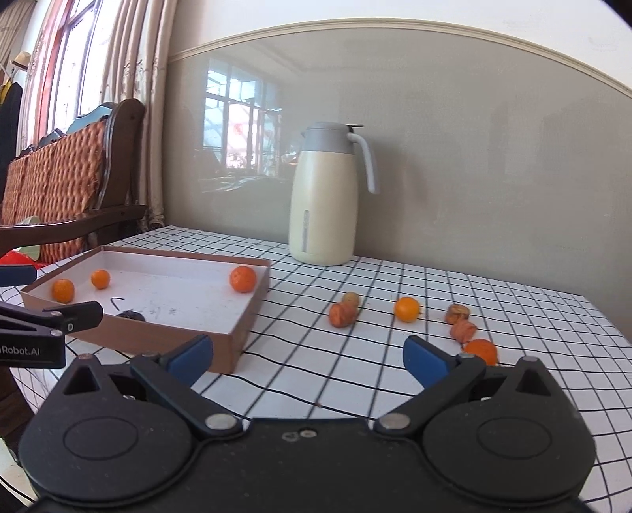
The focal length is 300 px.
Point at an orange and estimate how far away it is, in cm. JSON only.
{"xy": [242, 276], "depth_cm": 41.4}
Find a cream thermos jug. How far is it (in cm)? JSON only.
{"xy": [323, 210], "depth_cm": 52.5}
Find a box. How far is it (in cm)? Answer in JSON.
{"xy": [185, 296], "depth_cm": 39.5}
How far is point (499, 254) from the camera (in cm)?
54.9
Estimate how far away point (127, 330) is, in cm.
24.8
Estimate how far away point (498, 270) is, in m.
0.559
